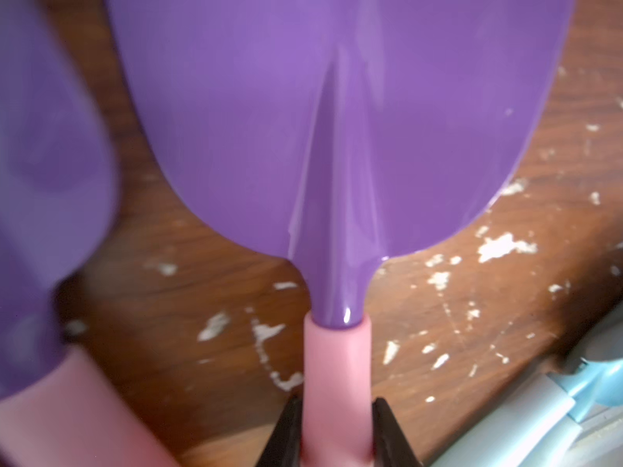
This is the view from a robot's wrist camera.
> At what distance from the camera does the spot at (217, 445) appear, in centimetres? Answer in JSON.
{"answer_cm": 9.1}
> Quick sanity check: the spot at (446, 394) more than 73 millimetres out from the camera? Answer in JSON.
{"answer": true}
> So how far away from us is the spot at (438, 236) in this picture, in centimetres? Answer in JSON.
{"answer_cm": 7.9}
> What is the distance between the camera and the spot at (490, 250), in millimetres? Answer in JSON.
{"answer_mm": 88}
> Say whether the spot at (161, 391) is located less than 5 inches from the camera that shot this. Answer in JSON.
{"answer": true}
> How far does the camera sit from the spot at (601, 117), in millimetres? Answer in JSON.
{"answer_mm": 77}
